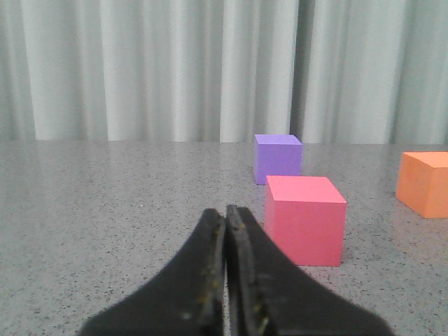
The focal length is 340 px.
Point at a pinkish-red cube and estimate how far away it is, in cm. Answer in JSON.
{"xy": [306, 220], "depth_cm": 28.5}
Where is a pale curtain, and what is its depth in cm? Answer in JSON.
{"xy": [162, 70], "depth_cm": 68.7}
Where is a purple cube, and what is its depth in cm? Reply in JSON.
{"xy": [278, 158], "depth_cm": 47.1}
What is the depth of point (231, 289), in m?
0.103
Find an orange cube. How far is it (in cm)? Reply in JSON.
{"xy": [423, 183], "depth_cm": 39.0}
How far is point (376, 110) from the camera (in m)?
0.714
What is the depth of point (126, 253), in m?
0.310
